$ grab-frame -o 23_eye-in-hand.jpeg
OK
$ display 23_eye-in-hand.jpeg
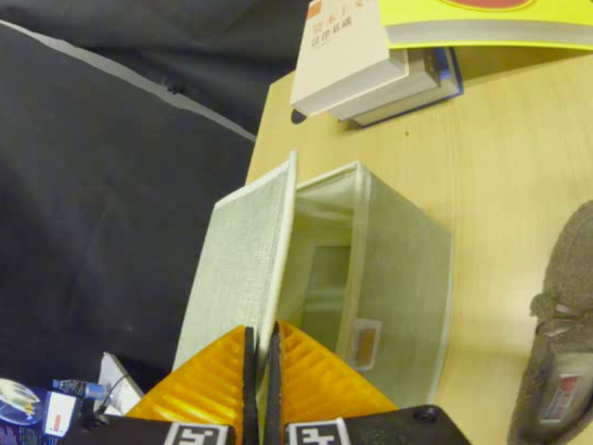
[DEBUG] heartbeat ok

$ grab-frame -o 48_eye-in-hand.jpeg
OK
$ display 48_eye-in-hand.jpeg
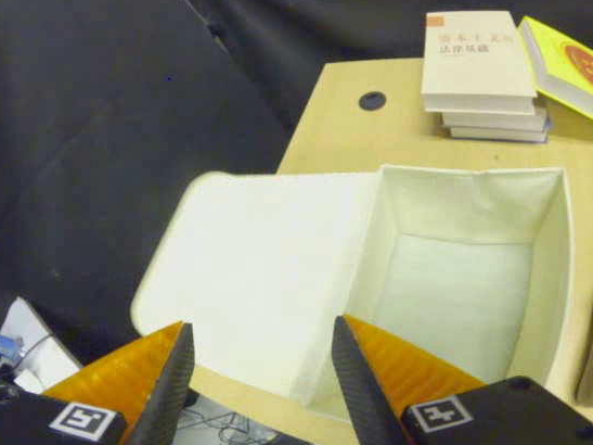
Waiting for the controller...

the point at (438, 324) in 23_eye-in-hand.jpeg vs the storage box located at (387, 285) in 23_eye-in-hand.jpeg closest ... The storage box located at (387, 285) in 23_eye-in-hand.jpeg.
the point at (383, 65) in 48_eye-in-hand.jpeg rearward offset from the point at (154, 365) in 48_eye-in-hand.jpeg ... 62.1 cm.
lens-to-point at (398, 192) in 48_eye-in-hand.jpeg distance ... 37.8 cm.
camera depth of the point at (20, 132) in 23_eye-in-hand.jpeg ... 71.4 cm.
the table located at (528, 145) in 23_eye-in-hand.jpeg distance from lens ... 31.0 cm.
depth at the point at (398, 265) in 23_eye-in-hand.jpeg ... 25.8 cm.
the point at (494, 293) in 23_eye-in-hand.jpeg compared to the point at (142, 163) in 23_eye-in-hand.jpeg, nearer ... The point at (494, 293) in 23_eye-in-hand.jpeg.
